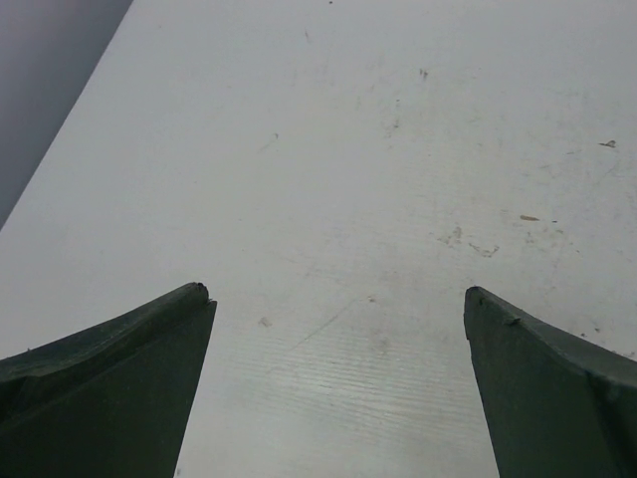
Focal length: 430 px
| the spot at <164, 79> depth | 40 centimetres |
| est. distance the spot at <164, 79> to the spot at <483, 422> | 38 centimetres |
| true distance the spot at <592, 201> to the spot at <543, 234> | 5 centimetres |
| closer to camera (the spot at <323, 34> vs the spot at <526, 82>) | the spot at <526, 82> |
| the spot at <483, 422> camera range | 24 centimetres |
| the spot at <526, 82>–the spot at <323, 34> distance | 18 centimetres |
